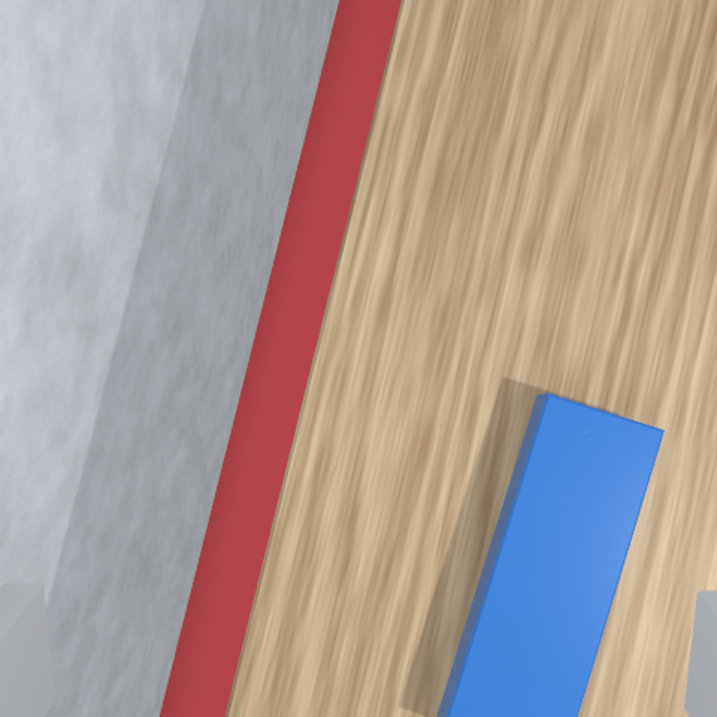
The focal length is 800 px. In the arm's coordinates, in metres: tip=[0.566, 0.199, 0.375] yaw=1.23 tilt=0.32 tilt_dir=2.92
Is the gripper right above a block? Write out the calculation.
Block: at (553, 563)
Spot straight below the gripper: (391, 480)
Offset right in the picture ≈ 0.074 m
Offset up in the picture ≈ -0.034 m
Picture right, in the arm's axes = (cos(yaw), sin(yaw)) = (cos(1.23), sin(1.23)) = (0.334, 0.942)
Picture up, in the arm's axes = (-sin(yaw), cos(yaw)) = (-0.942, 0.334)
Move = offset right * picture right + offset up * picture up = 0.074 * (0.334, 0.942) + (-0.034) * (-0.942, 0.334) = (0.057, 0.058) m
Goal = tip + move = (0.566, 0.199) + (0.057, 0.058) = (0.623, 0.257) m
Distance to move = sqrt(0.057^2 + 0.058^2) = 0.081 m
Lined up (within 0.02 m)? 0.081 >= 0.02, so no
